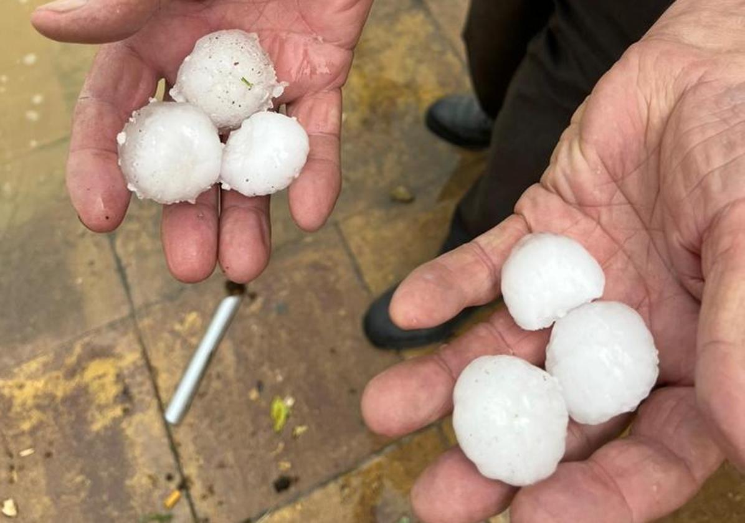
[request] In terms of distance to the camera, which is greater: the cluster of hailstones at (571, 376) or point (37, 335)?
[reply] point (37, 335)
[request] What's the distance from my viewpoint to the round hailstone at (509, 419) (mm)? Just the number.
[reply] 388
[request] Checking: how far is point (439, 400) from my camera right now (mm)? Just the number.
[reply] 395
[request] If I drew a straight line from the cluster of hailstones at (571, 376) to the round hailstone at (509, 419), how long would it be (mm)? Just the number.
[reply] 27
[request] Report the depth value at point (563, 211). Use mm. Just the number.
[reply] 415
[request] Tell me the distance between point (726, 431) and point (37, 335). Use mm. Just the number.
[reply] 345
